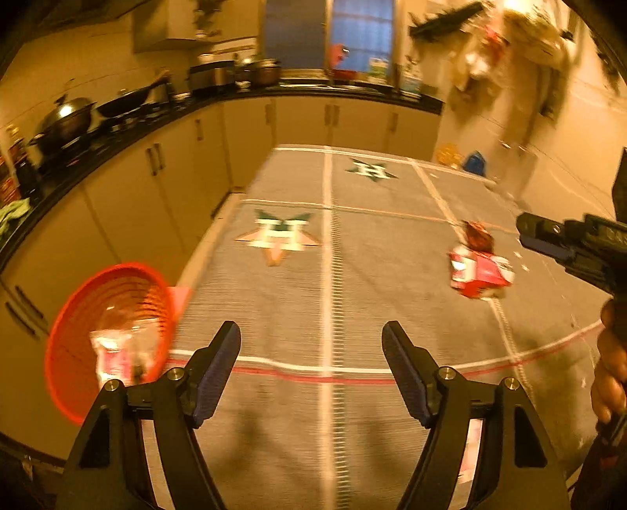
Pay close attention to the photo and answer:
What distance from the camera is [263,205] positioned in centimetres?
34.3

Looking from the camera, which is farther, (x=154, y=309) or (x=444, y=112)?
(x=444, y=112)

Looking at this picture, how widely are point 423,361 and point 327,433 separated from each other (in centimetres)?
11.2

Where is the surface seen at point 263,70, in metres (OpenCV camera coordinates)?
(-0.358, -1.403, 1.343)

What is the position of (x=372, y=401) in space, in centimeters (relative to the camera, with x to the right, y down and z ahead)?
(4.8, 11.0, 16.2)

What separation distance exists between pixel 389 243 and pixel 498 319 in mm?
172

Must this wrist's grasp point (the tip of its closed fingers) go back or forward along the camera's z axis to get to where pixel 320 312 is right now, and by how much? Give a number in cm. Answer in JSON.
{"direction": "forward", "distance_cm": 9.1}

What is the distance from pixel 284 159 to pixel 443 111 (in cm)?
132.3

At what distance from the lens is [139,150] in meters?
0.688

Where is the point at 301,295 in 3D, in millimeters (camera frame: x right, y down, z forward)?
(-10, 34, 234)

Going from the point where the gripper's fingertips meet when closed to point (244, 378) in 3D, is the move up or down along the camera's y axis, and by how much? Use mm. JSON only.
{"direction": "down", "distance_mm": 58}

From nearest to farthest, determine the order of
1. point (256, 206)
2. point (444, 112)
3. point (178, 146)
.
point (256, 206) → point (178, 146) → point (444, 112)

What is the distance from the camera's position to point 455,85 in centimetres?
79.9

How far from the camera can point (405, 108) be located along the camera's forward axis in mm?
1197

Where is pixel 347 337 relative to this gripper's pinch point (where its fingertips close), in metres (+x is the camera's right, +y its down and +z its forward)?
(0.032, 0.033, 0.073)

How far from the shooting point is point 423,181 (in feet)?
1.475

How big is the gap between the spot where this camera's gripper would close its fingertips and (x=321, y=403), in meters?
0.080

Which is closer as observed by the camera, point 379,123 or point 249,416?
point 249,416

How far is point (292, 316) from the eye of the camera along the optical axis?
0.709 ft

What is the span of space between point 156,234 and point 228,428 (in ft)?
3.344

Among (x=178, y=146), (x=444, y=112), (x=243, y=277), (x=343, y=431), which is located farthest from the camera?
(x=444, y=112)

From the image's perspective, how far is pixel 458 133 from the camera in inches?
39.50

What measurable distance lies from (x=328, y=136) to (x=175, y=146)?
0.932m

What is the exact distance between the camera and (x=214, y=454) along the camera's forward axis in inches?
4.80

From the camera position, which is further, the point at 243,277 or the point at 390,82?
the point at 390,82

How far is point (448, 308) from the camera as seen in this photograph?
0.227 m

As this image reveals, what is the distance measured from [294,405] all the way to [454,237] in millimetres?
315
